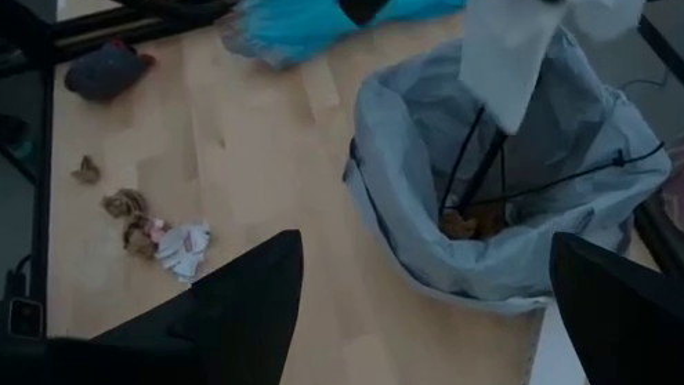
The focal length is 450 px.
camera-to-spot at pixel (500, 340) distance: 19.5 inches
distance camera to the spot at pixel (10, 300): 20.8 inches
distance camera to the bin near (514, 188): 19.6 inches
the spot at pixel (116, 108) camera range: 27.6 inches
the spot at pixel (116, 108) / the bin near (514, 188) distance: 23.1 inches
